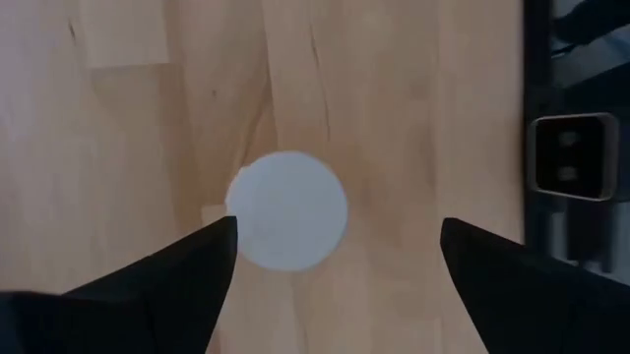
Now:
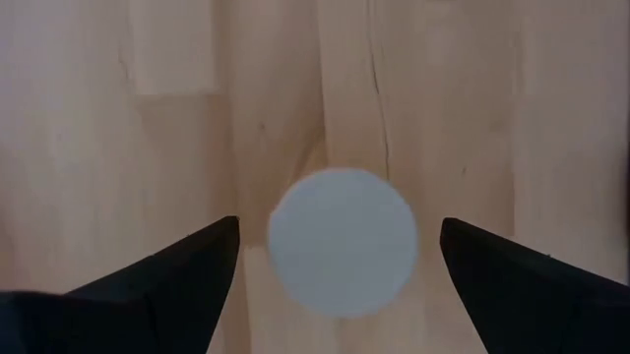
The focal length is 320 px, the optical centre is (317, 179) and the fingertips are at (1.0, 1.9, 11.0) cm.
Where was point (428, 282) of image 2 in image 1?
[363, 233]
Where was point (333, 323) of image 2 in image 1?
[286, 272]
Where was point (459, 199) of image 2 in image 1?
[386, 158]
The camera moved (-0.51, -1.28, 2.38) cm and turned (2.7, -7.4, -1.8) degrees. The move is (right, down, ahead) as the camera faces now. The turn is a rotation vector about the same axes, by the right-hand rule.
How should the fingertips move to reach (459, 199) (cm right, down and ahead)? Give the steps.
Match in image 1: (386, 158)
Lens distortion: small
Without the rotation = (386, 158) rotated by (-2.7, 7.4, 1.8) degrees = (431, 176)
Disparity in x = 431 - 459 = -28 px
Pixels from centre = 431 - 317 = 114 px
Depth = (focal length * move right - pixels from centre * move ahead) / disparity = (320 * (-0.51) - 114 * 2.38) / (-28) = (-163.2 - 271.32) / (-28) = -434.52 / (-28) = 15.5 cm
Right of the camera = (x - centre x) * depth / focal length = (459 - 317) * 15.5 / 320 = 6.9 cm
Down from the camera = (y - centre y) * depth / focal length = (199 - 179) * 15.5 / 320 = 1.0 cm
Offset = (right, down, depth) - fingertips = (6.9, 1.0, 15.5) - (1.0, 1.9, 11.0) = (5.9, -0.9, 4.5) cm
Is that point where the fingertips would close? no
